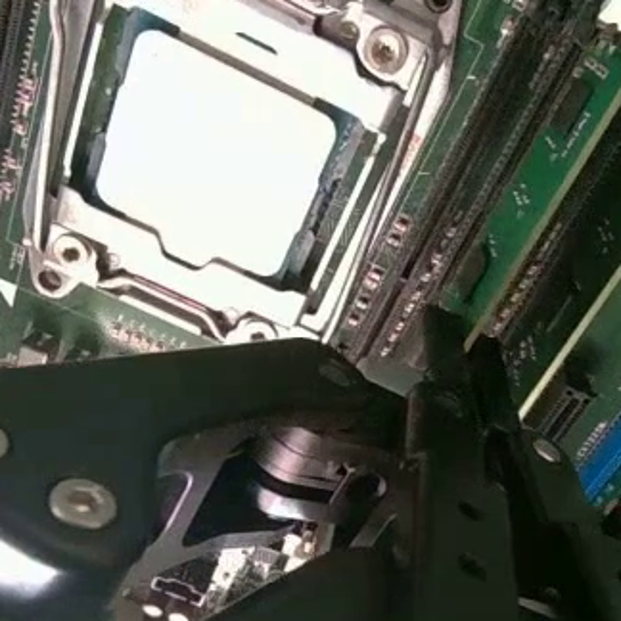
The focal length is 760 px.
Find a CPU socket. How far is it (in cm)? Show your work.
Position in the image: (244, 106)
Endpoints: (44, 110), (410, 166)
Size in the image = sqrt((410 - 44)^2 + (166 - 110)^2) = 370 px
Real size ≈ 7.7 cm
Depth = focal length * real size / size in the image = 760 * 7.7 / 370 = 15.8 cm
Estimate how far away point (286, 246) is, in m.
0.167
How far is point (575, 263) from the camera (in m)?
0.162
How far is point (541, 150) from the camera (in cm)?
15.4
